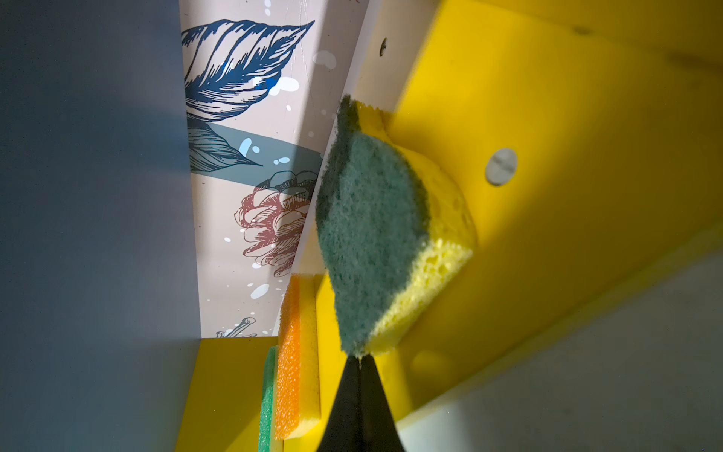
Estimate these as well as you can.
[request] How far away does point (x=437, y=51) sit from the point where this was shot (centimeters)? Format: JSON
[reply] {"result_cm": 10.0}
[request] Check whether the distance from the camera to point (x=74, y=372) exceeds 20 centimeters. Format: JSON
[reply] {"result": false}
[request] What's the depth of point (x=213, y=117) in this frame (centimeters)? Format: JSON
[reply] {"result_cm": 33.3}
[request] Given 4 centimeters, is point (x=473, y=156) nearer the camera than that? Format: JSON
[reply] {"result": false}
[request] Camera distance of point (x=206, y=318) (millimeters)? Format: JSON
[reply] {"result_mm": 629}
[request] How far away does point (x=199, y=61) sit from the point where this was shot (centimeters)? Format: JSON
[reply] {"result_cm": 29.2}
